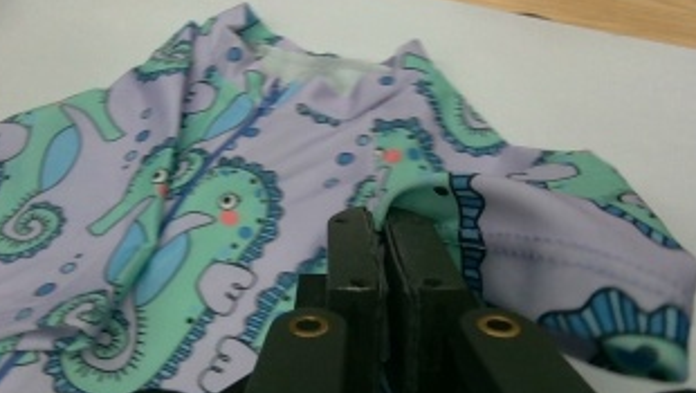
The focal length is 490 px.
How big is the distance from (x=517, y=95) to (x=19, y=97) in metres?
0.294

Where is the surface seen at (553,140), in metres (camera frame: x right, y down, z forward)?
(0.097, -0.026, 0.235)

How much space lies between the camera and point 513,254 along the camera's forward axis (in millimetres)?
124

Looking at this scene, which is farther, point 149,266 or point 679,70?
point 679,70

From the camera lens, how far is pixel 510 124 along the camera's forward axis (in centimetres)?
24.5

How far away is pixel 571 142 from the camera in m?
0.234

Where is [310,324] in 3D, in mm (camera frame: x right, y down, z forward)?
(-6, 20, 76)

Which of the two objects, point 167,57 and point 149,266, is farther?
point 167,57

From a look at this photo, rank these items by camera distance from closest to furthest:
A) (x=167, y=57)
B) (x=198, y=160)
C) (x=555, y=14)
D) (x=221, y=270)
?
(x=221, y=270), (x=198, y=160), (x=167, y=57), (x=555, y=14)

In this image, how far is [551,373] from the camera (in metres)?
0.063

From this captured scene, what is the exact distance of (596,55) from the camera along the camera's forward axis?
0.899 ft

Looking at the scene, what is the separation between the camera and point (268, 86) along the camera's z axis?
10.60 inches

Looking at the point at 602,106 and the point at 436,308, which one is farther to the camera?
the point at 602,106

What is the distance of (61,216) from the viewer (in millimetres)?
224

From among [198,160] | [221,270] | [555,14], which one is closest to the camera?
[221,270]

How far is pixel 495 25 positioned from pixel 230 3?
0.179 meters

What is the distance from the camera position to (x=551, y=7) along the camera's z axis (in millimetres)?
342

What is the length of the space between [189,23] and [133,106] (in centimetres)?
7.0

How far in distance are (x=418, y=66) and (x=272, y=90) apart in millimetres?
78

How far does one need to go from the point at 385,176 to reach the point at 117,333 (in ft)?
0.405

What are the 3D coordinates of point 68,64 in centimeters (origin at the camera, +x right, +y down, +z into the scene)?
(-18.2, -8.6, 31.3)

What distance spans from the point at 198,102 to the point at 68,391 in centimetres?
15.8

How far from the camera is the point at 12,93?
0.299m
